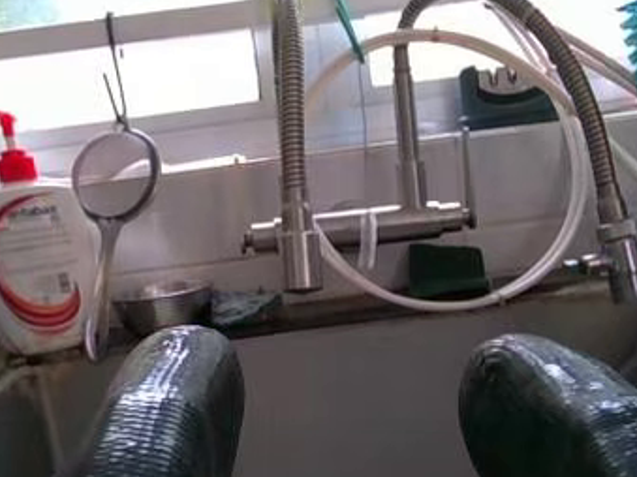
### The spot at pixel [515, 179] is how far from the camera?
25.4 in

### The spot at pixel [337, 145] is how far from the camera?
26.3 in

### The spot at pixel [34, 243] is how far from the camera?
22.8 in

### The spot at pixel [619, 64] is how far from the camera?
20.4 in

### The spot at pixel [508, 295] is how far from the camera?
22.8 in

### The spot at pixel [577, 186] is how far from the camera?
24.8 in

